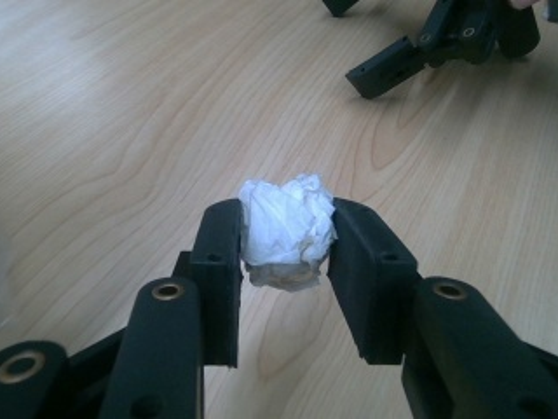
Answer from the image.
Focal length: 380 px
How far is the crumpled white paper wad from me, looking through this camera? It's about 94 mm away.
Where in the image do you see a wooden table, and how far from the camera (in mm)? (95,131), 209 mm
From where this photo was taken, how far away is point (304,163)? 213 mm or so.
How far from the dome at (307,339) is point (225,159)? I can't tell, because I don't see any dome.
